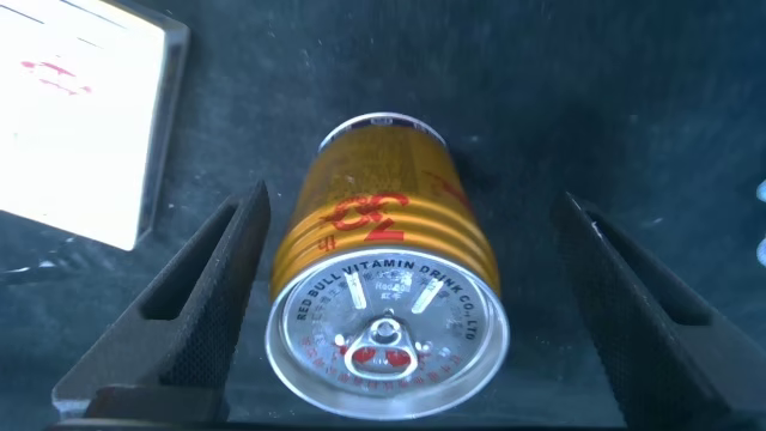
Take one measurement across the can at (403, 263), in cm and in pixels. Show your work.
Actual size ≈ 5.5 cm
Edge pixels: (270, 290), (488, 246)
Size in the image = √((488 - 270)² + (290 - 246)²) = 222 px
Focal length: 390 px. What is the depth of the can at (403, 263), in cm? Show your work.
Depth = focal length · actual size / size in the image = 390 · 5.5 / 222 = 9.7 cm
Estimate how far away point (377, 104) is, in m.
0.15
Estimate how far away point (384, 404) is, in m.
0.11
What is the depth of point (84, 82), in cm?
13.2
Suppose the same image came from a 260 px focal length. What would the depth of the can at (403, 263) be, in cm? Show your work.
Depth = focal length · actual size / size in the image = 260 · 5.5 / 222 = 6.4 cm
